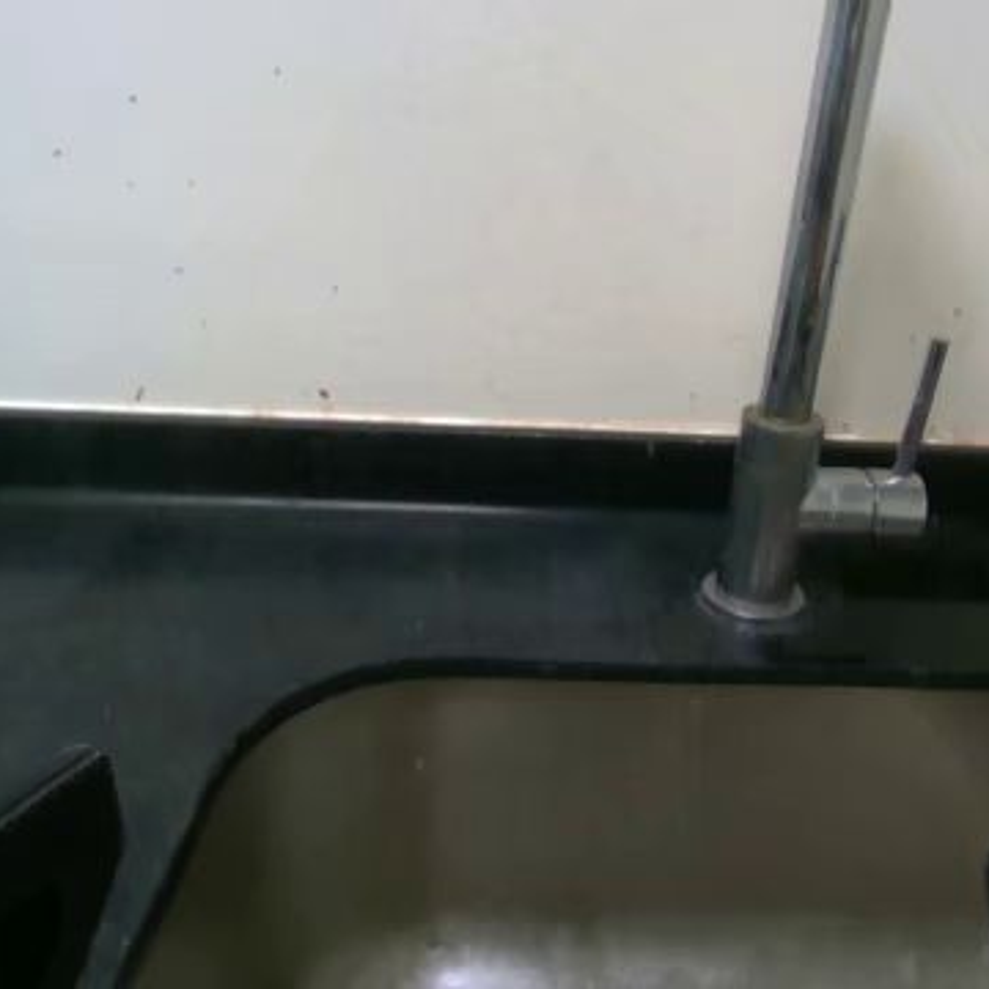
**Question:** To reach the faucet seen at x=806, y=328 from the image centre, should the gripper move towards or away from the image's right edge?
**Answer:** towards

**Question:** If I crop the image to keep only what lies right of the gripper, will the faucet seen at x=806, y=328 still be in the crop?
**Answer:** yes

